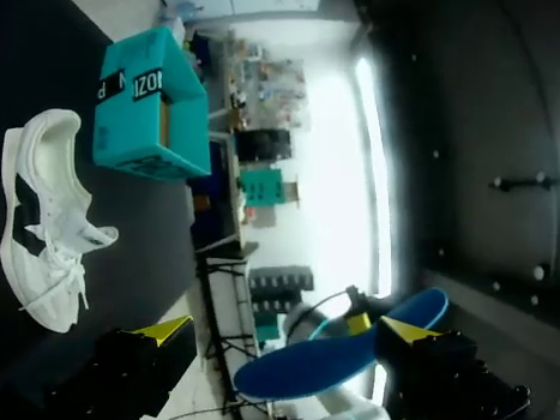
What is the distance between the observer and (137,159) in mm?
438

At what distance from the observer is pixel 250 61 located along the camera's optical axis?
3107 millimetres

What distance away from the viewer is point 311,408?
127.39 inches

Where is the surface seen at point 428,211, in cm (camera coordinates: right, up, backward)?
(198.5, 0.1, -297.5)

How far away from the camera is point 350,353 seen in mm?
237

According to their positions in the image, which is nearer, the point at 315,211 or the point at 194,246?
the point at 194,246

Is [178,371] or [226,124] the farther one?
[226,124]

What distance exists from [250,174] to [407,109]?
228.4cm

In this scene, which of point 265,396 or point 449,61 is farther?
point 449,61

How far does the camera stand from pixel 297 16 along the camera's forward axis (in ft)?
8.607

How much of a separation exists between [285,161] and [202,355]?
2619mm

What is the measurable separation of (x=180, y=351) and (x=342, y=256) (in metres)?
3.310

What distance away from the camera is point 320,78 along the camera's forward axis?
3.301 metres

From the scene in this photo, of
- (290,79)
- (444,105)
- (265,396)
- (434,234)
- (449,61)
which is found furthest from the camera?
(290,79)

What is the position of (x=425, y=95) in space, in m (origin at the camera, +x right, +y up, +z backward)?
(1.941, 1.589, -2.773)

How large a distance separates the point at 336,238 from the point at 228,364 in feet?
7.808

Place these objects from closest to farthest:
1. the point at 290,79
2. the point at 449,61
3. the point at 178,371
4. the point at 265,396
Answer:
the point at 178,371 < the point at 265,396 < the point at 449,61 < the point at 290,79

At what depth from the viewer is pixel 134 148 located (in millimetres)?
385

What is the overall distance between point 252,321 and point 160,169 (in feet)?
8.311

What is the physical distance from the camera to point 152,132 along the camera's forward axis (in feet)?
1.263

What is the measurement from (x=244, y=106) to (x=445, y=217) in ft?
9.723

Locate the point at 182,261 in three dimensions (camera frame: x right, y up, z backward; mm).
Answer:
(-354, -181, -860)

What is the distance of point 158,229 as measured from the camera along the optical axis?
0.691 meters
